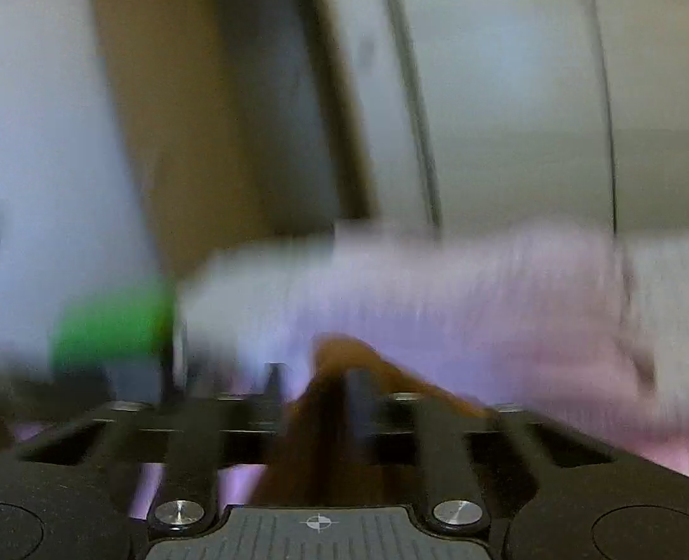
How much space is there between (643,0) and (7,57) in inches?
107.90

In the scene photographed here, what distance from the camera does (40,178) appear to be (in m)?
1.706

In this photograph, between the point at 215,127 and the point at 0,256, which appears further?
the point at 215,127

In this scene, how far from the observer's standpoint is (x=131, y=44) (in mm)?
1888

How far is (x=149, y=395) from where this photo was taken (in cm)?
95.2

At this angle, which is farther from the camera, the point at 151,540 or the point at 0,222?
the point at 0,222

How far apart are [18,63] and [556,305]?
7.112 feet

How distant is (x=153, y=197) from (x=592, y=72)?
2144 mm

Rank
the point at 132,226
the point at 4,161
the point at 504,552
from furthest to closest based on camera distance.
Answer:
the point at 132,226, the point at 4,161, the point at 504,552

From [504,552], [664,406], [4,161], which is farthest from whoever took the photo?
[4,161]

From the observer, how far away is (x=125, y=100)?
6.308 ft

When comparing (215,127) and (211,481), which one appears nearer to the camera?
(211,481)

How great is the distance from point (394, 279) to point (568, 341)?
36.0 cm

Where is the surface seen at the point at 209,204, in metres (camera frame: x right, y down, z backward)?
(-0.731, -0.411, -2.433)

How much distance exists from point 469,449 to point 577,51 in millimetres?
2105

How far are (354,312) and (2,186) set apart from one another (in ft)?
5.457

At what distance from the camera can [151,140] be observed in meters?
2.082

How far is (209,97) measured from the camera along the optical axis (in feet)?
7.652

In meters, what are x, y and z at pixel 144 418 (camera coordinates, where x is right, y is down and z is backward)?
(-0.037, 0.027, -0.080)

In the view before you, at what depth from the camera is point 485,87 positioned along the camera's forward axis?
6.285ft

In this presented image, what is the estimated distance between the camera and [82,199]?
74.48 inches

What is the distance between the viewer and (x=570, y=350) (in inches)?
28.39

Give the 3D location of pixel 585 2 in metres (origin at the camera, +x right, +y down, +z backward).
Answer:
(1.054, -1.135, -1.516)
